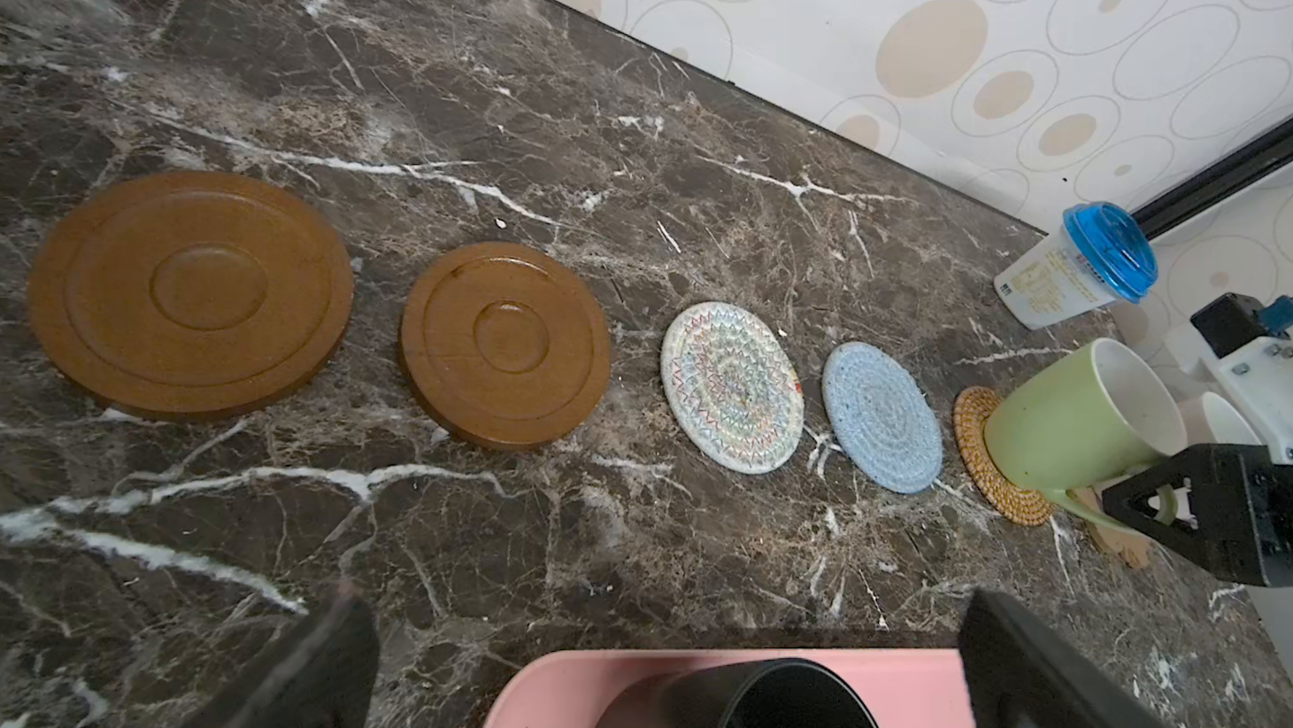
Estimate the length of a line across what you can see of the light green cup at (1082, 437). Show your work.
Physical span ≈ 11.5 cm
Opposite edges: (1044, 494), (1137, 356)
Span in the image = √((1137 − 1044)² + (494 − 356)²) = 166 px
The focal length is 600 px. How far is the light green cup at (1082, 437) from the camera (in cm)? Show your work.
Depth = focal length × physical span / span in the image = 600 × 11.5 / 166 = 41.6 cm
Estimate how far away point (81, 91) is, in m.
0.273
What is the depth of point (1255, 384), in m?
0.338
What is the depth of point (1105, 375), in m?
0.439
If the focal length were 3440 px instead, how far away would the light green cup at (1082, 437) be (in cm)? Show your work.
Depth = focal length × physical span / span in the image = 3440 × 11.5 / 166 = 238.3 cm
